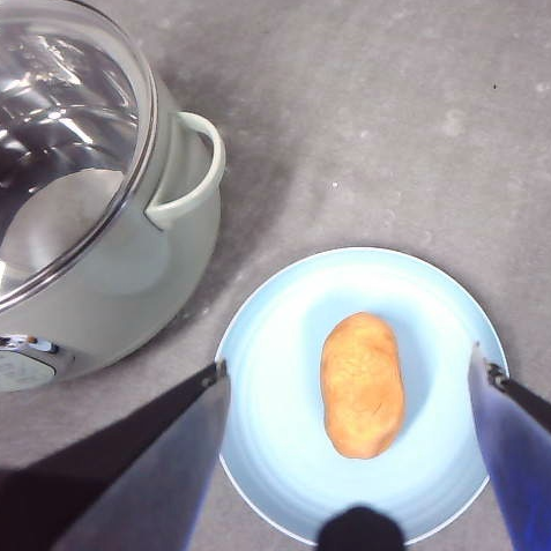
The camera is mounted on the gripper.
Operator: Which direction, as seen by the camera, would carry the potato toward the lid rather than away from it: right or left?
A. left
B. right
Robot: A. left
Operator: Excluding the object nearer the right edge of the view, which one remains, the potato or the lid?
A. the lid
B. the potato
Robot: A. the lid
